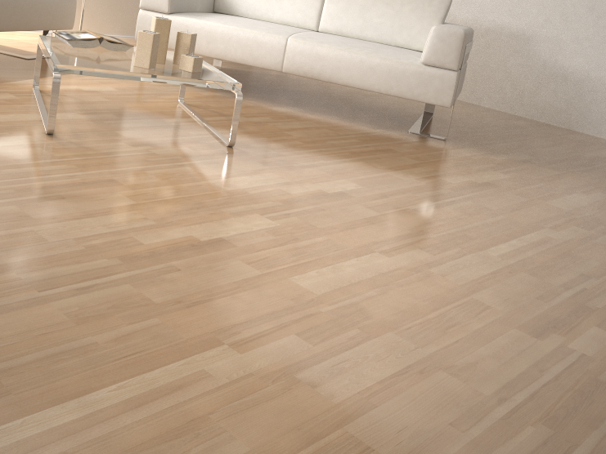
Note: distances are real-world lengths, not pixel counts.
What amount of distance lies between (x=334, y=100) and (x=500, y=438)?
3224mm

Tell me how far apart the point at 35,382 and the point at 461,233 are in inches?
57.1

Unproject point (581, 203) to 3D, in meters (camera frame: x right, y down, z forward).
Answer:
(1.11, -0.10, 2.92)

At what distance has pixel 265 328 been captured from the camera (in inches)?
57.5

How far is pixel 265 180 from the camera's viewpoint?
7.93 feet

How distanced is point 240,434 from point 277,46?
2.79 meters

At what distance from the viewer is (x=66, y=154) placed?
2.28m

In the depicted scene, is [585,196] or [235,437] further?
[585,196]

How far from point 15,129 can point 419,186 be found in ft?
4.84

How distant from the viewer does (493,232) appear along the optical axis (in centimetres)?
234

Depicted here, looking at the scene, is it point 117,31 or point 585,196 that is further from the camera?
point 117,31

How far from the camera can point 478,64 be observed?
17.2ft

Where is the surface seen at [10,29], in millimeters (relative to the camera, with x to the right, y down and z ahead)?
(-1440, -955, 3361)

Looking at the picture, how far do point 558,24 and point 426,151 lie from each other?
2.14 metres

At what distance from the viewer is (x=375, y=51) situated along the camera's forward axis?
11.7 feet

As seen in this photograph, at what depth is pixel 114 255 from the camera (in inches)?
64.4

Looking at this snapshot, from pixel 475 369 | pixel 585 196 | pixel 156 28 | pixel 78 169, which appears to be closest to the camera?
pixel 475 369

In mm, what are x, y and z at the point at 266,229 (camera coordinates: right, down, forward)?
(-100, 4, 1981)

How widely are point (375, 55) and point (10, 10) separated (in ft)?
5.96

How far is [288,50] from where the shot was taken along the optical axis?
3.63 m

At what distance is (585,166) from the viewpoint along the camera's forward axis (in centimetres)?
369

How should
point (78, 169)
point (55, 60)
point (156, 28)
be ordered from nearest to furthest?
1. point (78, 169)
2. point (55, 60)
3. point (156, 28)

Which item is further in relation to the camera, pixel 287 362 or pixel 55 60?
pixel 55 60
